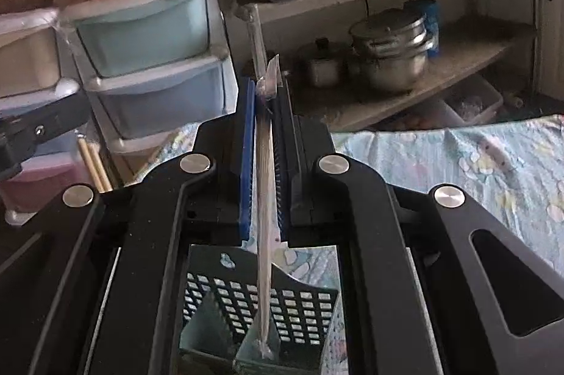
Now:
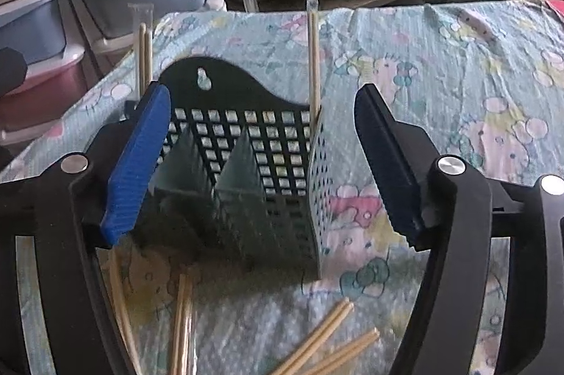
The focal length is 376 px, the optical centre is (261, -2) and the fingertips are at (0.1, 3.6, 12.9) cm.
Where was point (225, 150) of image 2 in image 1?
[246, 313]
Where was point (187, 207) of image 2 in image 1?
[210, 363]
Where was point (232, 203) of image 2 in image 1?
[252, 368]
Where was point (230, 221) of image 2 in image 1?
out of view
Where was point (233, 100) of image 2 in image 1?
[254, 278]
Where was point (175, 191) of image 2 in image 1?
[197, 352]
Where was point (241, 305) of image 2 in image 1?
out of view
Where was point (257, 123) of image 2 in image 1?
[276, 296]
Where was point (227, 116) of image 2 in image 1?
[248, 288]
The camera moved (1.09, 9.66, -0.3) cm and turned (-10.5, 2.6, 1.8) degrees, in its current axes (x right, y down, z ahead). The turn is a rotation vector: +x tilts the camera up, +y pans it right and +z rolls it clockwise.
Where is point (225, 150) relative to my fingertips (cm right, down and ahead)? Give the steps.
Same point in image 1: (246, 313)
Lens distortion: too large to triangulate
Estimated depth ≈ 28.8 cm
Right of the camera ≈ -2.9 cm
Down from the camera ≈ 12.4 cm
From the fingertips = (right, down, depth) - fingertips = (-2.9, 12.4, 28.8) - (0.1, 3.6, 12.9) = (-3.0, 8.8, 15.9) cm
Between the fingers? no
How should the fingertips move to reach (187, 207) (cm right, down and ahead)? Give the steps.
Same point in image 1: (210, 363)
Lens distortion: too large to triangulate
Estimated depth ≈ 23.1 cm
Right of the camera ≈ -5.2 cm
Down from the camera ≈ 14.7 cm
From the fingertips = (right, down, depth) - fingertips = (-5.2, 14.7, 23.1) - (0.1, 3.6, 12.9) = (-5.3, 11.1, 10.2) cm
Between the fingers? no
